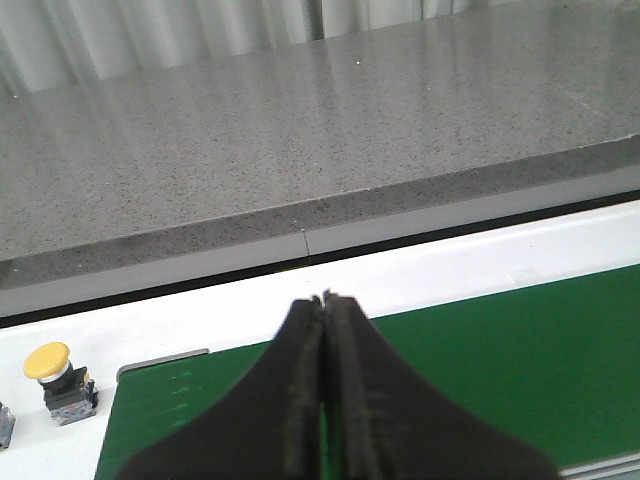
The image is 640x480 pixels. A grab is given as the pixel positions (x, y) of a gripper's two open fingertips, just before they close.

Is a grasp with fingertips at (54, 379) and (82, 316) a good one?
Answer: No

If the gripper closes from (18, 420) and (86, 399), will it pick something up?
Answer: No

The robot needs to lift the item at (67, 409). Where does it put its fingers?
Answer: [[28, 386], [92, 370]]

